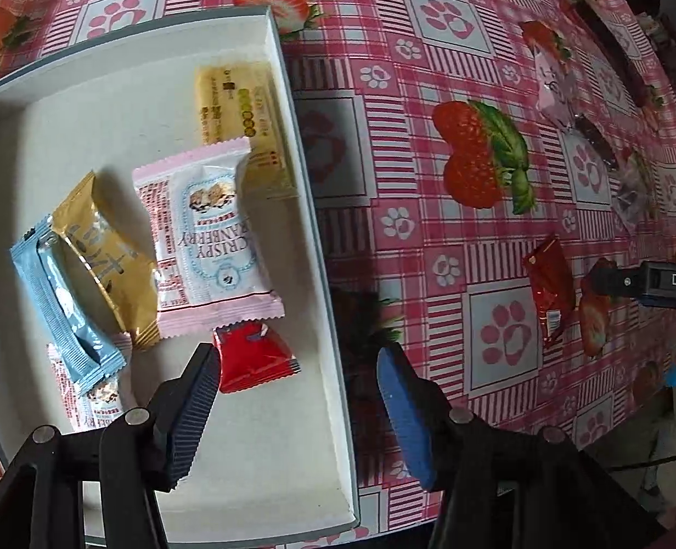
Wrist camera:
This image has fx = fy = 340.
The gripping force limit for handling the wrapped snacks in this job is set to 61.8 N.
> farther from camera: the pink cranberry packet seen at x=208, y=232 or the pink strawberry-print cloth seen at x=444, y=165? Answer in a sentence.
Seen from the camera, of the pink cranberry packet seen at x=208, y=232 and the pink strawberry-print cloth seen at x=444, y=165 the further one is the pink strawberry-print cloth.
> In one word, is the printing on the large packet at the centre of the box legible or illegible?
Legible.
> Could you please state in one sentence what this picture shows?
The picture shows a shallow box containing several wrapped snacks on a patterned tablecloth, with the dark fingers of a gripper in the foreground.
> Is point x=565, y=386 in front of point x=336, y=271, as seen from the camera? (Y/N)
N
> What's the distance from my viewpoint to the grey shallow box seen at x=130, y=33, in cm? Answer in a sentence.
Seen from the camera, the grey shallow box seen at x=130, y=33 lies at a depth of 11.7 cm.
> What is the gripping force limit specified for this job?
The gripping force limit is specified as 61.8 N.
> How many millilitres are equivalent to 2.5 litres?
A volume of 2.5 litres is equivalent to 2,500 millilitres.
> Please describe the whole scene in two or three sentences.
A shallow, pale box holding snack packets in blue, gold, pink, red and yellow stands on a pink and white tablecloth printed with strawberries and paw prints. Further small wrapped items lie on the cloth to the right of the box. Two dark gripper fingers extend into the view from the bottom edge.
